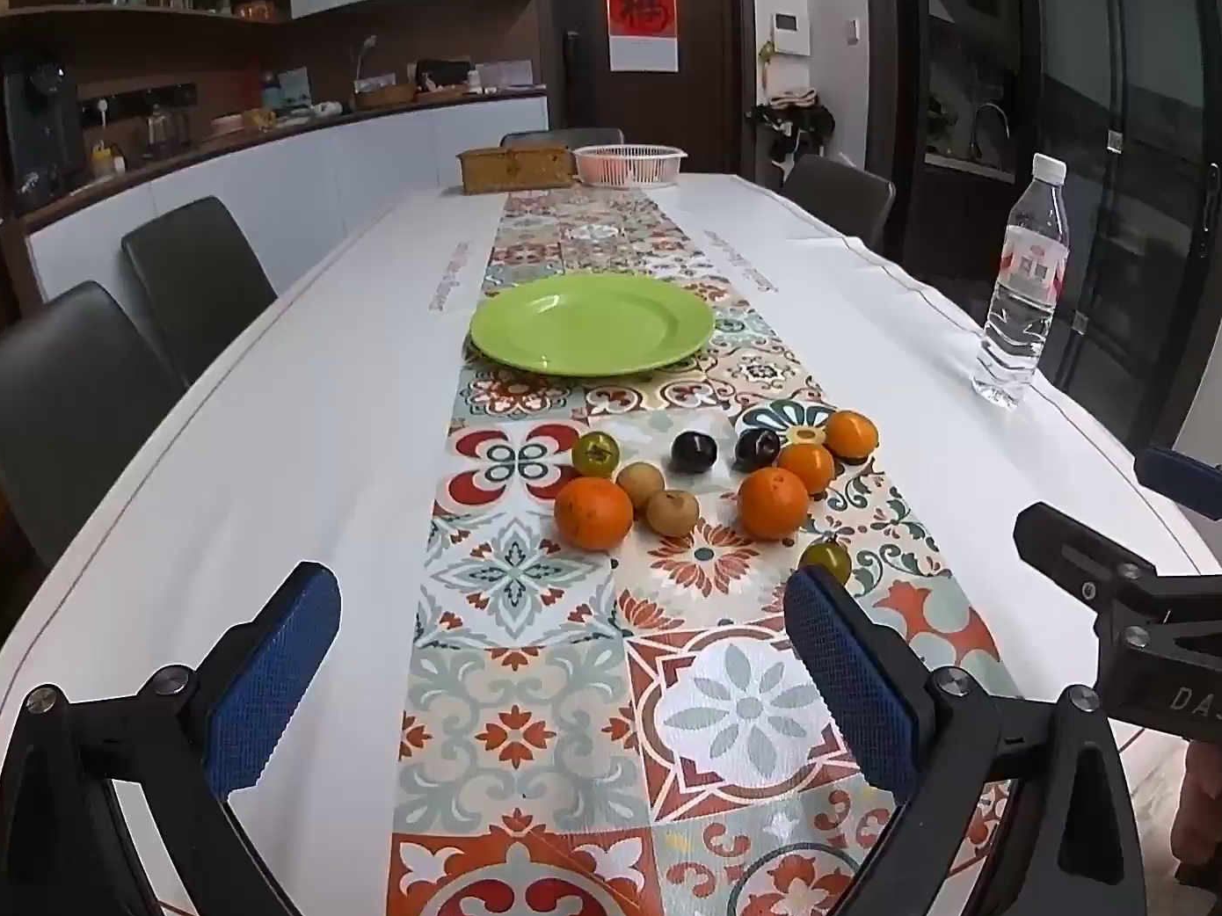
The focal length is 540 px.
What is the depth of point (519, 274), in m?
0.65
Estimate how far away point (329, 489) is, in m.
0.33
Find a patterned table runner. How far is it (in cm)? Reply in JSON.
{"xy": [623, 766], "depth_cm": 17.9}
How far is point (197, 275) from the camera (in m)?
0.94
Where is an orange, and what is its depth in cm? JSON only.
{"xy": [594, 512], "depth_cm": 26.2}
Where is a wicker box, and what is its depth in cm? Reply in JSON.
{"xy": [506, 167], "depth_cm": 112.6}
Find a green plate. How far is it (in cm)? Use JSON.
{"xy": [575, 322], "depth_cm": 50.4}
